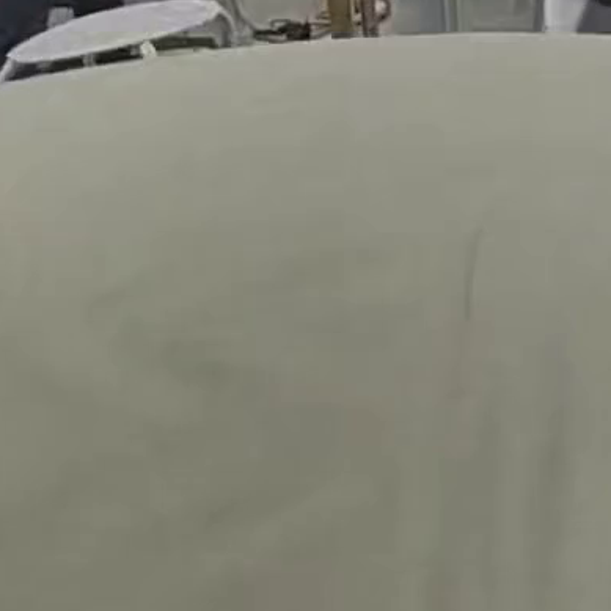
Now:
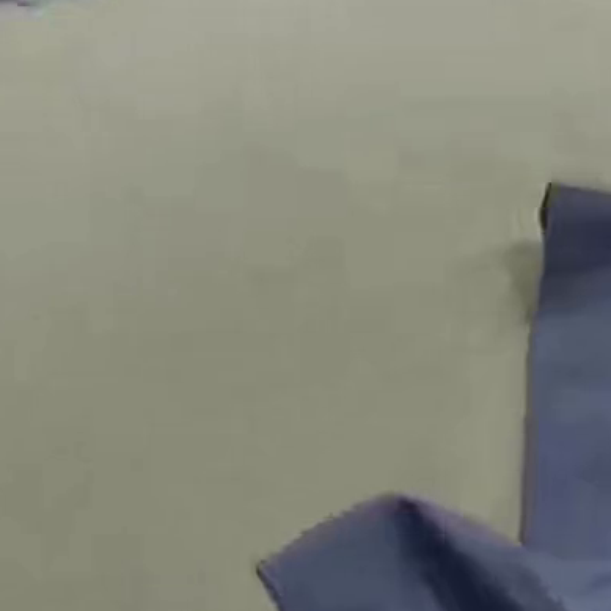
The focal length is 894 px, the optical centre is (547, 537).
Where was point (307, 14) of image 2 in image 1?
[114, 146]
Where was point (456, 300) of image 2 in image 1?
[160, 585]
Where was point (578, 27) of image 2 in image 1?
[390, 146]
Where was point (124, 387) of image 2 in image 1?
out of view
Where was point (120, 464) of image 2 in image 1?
out of view
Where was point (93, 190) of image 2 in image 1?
out of view
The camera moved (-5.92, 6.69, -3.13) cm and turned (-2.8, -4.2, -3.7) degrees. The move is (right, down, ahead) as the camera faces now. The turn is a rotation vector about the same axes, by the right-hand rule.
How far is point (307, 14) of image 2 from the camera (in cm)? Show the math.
In image 1: (114, 146)
Lens distortion: too large to triangulate
Estimated depth ≈ 53.8 cm
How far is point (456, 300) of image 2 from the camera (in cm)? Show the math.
In image 1: (160, 585)
Lens distortion: too large to triangulate
Estimated depth ≈ 26.3 cm
